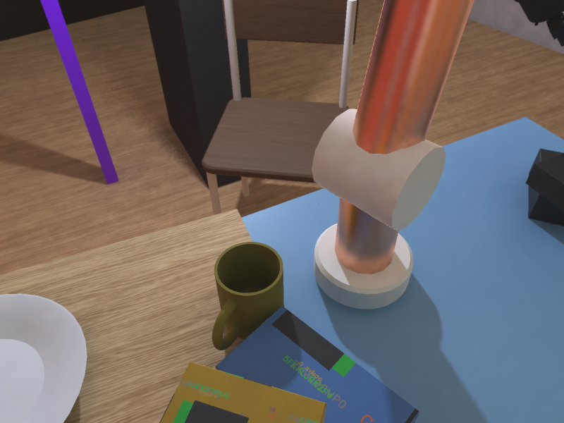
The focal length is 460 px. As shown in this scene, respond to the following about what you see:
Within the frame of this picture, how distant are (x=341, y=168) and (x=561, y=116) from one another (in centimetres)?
245.6

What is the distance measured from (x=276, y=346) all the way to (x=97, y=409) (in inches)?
6.87

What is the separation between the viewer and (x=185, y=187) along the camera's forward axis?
201.3cm

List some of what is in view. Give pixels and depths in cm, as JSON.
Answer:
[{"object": "mug", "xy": [246, 277], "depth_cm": 50.0}]

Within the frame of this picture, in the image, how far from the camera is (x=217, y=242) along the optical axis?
0.570 meters

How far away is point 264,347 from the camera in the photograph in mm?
416

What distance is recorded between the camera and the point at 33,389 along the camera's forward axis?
433 millimetres

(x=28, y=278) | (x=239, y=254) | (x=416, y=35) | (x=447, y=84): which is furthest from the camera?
(x=447, y=84)

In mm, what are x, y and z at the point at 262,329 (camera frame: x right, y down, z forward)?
(-18, 111, 430)

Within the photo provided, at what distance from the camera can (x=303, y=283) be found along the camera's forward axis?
0.523 meters

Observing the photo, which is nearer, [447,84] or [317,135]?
[317,135]

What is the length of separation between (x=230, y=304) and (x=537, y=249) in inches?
15.05

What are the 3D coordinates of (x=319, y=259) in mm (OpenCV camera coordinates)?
(41, 52, 505)

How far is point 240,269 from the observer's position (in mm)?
488

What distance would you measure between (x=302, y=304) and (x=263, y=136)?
1.045m

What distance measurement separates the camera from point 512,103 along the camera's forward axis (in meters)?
2.472

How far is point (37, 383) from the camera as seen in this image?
43.7cm

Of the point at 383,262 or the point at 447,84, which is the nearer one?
the point at 383,262
